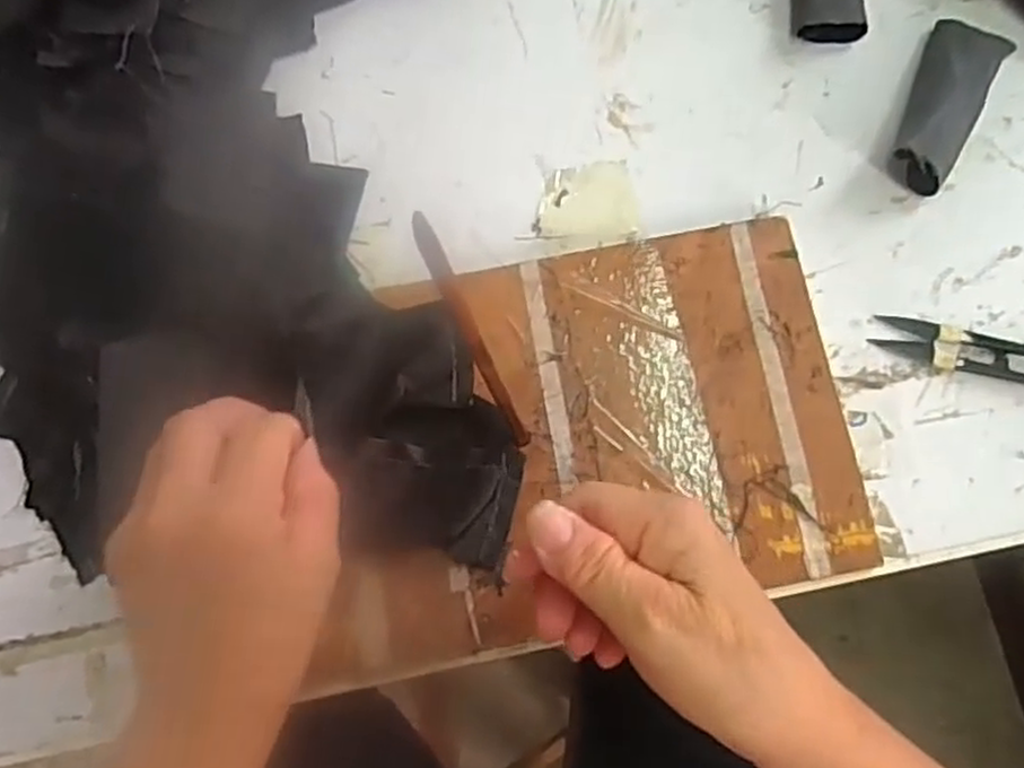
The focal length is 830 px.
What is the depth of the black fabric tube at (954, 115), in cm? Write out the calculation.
Edge pixels: (978, 28), (900, 181)
Real size: about 9.0 cm
Size in pixels = sqrt((978 - 900)^2 + (181 - 28)^2) = 172 px
Depth = focal length * real size / size in pixels = 830 * 9.0 / 172 = 43.4 cm
